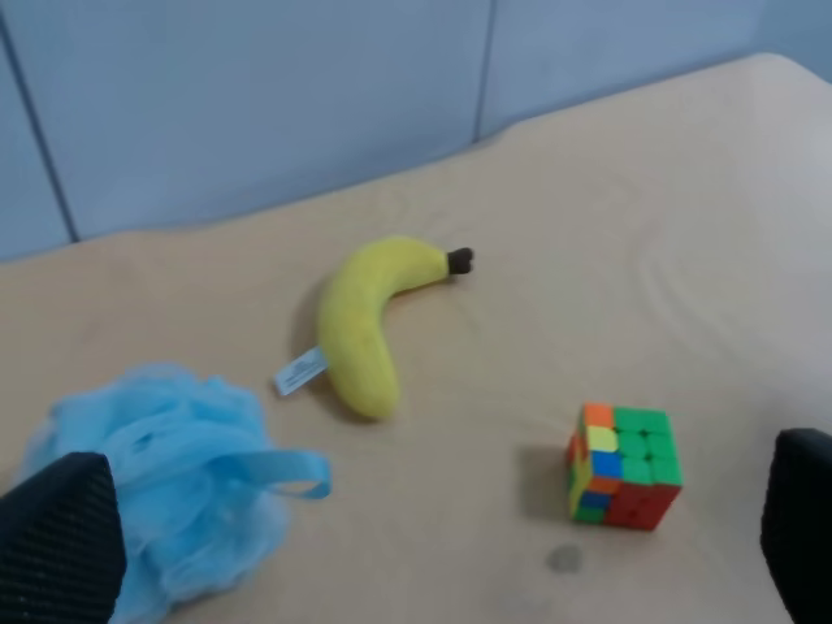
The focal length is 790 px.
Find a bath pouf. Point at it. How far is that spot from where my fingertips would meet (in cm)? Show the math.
Where the fingertips would meet: pixel (444, 498), depth: about 12.0 cm
Bath pouf: pixel (170, 489), depth: about 40.4 cm
Ahead = object depth - fingertip depth = 40.4 - 12.0 = 28.4 cm
Right of the fingertips: about -13.0 cm
Down from the fingertips: about 6.1 cm
Distance = sqrt(ahead^2 + right^2 + down^2) = sqrt(28.4^2 + (-13.0)^2 + 6.1^2) = 31.8 cm
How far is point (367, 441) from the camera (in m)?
0.542
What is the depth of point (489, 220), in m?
0.710
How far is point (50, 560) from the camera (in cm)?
9.9
